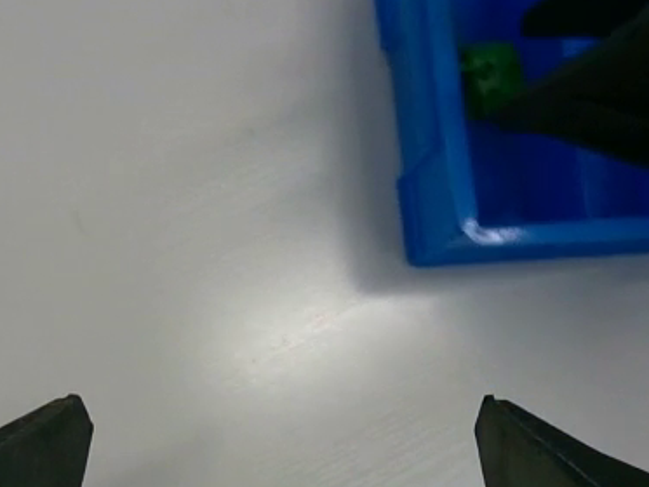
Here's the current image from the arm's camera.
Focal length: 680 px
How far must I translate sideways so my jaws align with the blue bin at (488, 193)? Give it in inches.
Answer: About 5 in to the right.
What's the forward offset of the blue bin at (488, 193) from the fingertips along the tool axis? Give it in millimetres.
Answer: About 255 mm.
